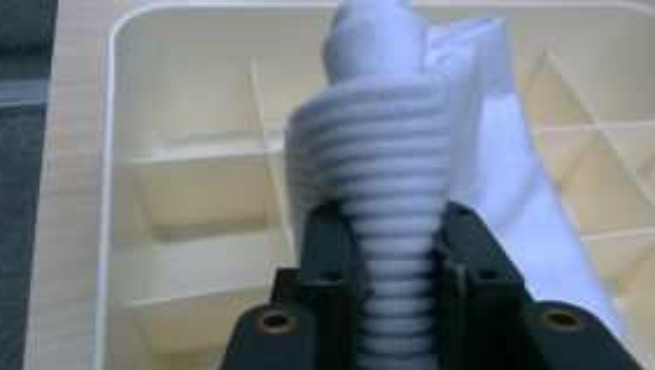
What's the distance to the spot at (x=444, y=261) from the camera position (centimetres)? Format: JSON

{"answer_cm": 8.5}

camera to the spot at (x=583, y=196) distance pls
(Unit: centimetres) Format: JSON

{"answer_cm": 27.4}

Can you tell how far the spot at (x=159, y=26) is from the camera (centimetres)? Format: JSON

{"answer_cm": 23.6}

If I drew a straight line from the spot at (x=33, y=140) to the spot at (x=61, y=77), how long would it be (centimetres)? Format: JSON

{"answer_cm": 85.9}

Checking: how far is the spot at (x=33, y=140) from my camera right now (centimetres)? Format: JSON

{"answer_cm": 104.2}

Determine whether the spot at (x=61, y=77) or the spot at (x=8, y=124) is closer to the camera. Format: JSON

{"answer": "spot at (x=61, y=77)"}

